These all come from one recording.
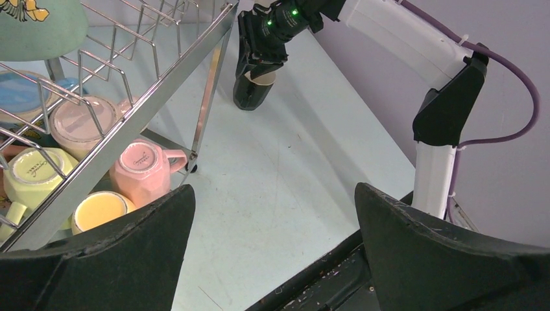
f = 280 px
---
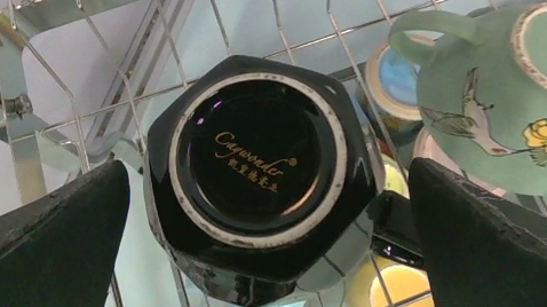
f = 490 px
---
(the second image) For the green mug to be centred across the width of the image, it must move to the left.
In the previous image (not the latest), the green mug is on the left.
